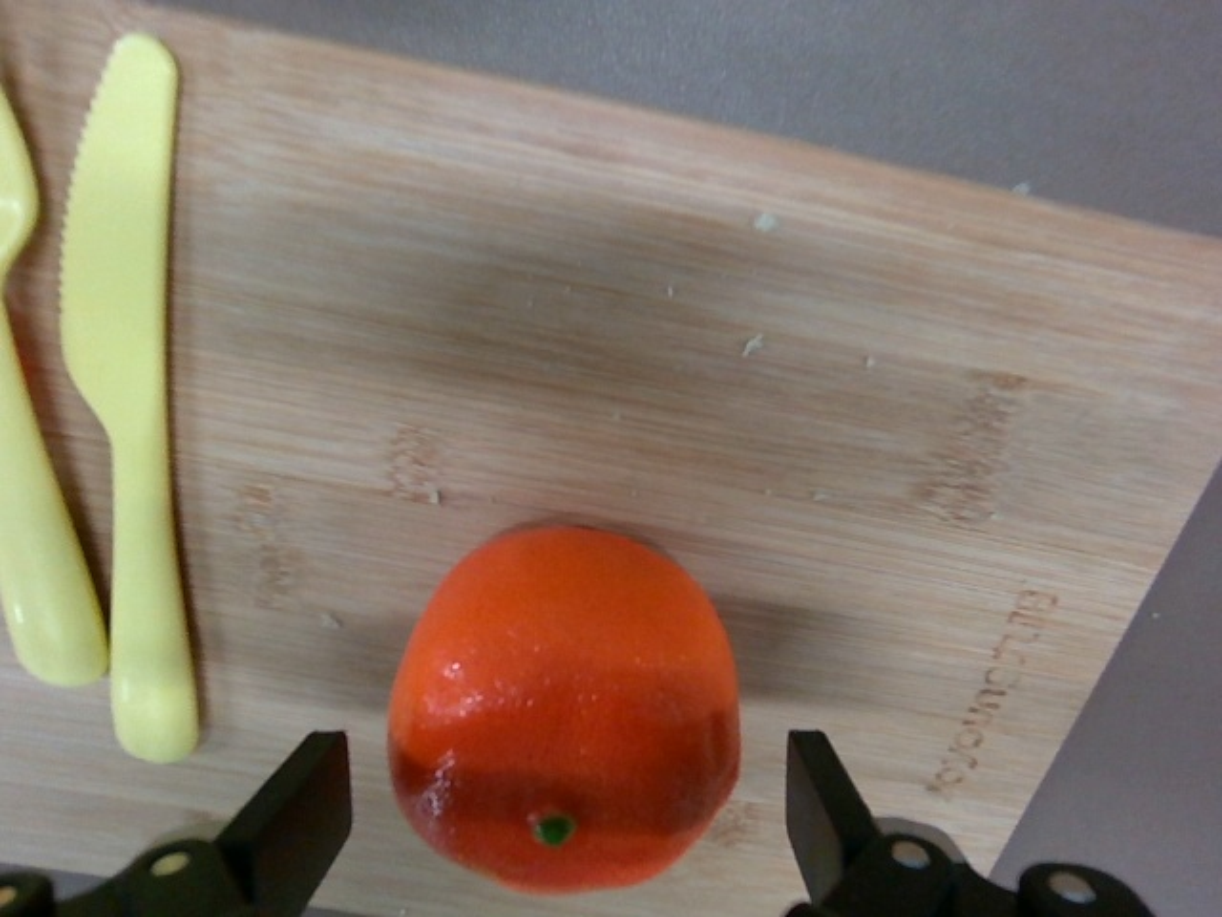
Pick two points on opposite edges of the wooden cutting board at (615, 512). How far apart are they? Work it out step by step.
Actual size ≈ 26.0 cm
Opposite edges: (47, 430), (1145, 589)
Size in pixels = √((1145 − 47)² + (589 − 430)²) = 1109 px
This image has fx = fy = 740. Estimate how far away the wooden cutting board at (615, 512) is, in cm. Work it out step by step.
Distance from the camera = focal length × actual size / size in pixels = 740 × 26.0 / 1109 = 17.3 cm
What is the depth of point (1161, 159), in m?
0.15
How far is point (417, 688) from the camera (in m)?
0.14
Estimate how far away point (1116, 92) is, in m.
0.14
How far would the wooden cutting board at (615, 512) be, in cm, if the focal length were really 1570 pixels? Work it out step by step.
Distance from the camera = focal length × actual size / size in pixels = 1570 × 26.0 / 1109 = 36.8 cm
